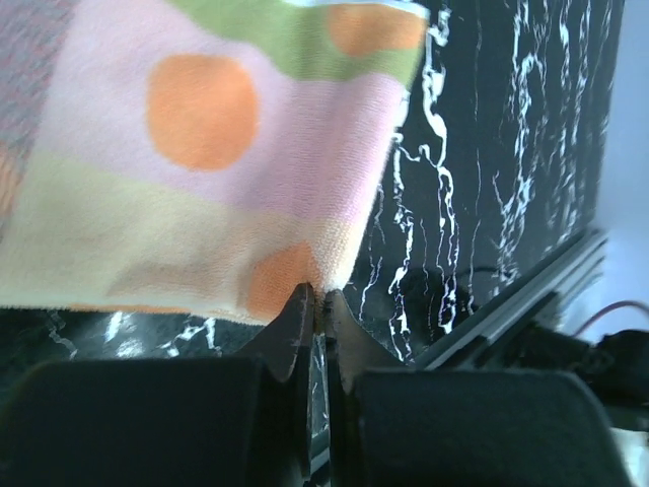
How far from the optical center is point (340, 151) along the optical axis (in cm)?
14.8

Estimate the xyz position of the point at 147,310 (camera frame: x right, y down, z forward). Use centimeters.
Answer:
(-7.0, 2.5, 15.5)

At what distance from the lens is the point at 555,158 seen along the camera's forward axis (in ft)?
1.38

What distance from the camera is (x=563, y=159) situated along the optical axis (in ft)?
1.43

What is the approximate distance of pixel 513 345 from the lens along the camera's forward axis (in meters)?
0.42

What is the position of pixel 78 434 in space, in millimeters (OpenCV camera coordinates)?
(-19, 14, 30)

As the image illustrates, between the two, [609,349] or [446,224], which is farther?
[609,349]

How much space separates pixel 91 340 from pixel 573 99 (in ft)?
1.61

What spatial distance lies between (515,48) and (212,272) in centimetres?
31.0

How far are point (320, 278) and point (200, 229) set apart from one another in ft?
0.17

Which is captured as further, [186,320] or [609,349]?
[609,349]

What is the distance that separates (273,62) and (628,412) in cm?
38.9

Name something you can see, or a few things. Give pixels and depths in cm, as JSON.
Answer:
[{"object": "dotted towel", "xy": [213, 152], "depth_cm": 15.5}]

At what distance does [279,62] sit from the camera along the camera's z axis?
0.16 meters

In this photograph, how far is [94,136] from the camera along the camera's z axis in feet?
0.43

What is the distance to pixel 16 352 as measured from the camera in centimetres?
13.5

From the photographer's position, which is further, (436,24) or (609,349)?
(609,349)

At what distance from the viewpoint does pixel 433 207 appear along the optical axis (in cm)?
28.5
